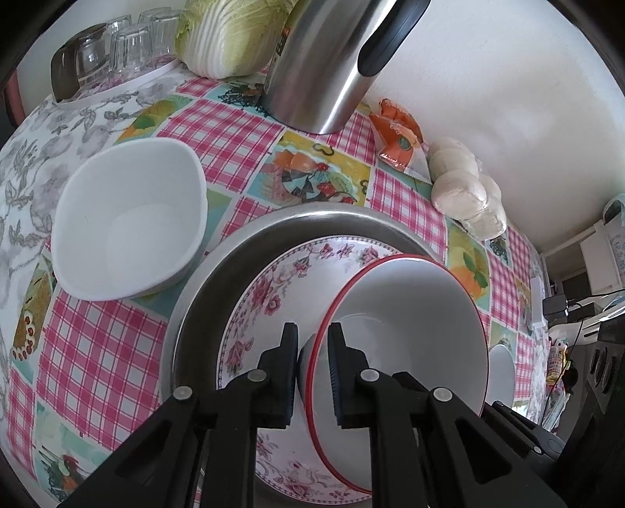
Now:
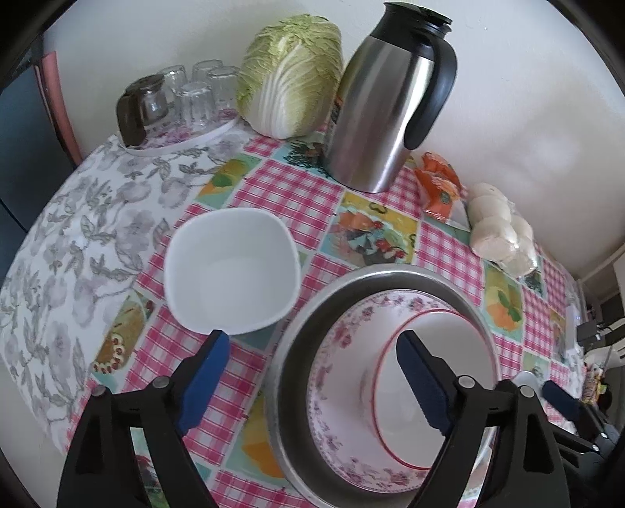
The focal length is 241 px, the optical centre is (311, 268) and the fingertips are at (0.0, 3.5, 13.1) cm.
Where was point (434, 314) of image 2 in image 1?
[394, 265]
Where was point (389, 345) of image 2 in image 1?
[333, 309]
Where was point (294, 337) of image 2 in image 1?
[194, 299]
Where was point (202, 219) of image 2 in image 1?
[101, 156]
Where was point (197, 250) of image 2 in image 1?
[96, 196]
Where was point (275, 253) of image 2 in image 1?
[183, 191]
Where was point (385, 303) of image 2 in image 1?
[326, 254]
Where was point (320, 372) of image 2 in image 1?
[236, 350]
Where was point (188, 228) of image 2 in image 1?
[83, 169]
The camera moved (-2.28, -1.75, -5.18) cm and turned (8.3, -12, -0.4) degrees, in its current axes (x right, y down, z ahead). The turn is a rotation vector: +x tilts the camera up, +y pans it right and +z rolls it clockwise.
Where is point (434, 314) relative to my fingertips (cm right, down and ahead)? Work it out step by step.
Match in image 1: (394, 265)
Lens distortion: too large to triangulate
Depth by eye ~ 15.2 cm
Right of the camera ~ 8.7 cm
Down from the camera ~ 3.3 cm
Offset = (right, down, depth) - fingertips = (8.7, 3.3, 15.2) - (0.0, 3.5, 13.1) = (8.7, -0.2, 2.1) cm
Would the fingertips close on that exact spot? no
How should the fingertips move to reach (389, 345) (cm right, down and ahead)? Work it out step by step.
Match in image 1: (333, 309)
Lens distortion: small
With the camera's turn undone = (333, 309) rotated by (-8.3, 12, 0.4) degrees = (387, 349)
Disparity in y = 349 - 345 = 4 px, too small to triangulate
Depth by eye ~ 13.5 cm
Right of the camera ~ 4.7 cm
Down from the camera ~ 4.6 cm
Offset = (right, down, depth) - fingertips = (4.7, 4.6, 13.5) - (0.0, 3.5, 13.1) = (4.7, 1.1, 0.4) cm
Would the fingertips close on that exact spot? maybe
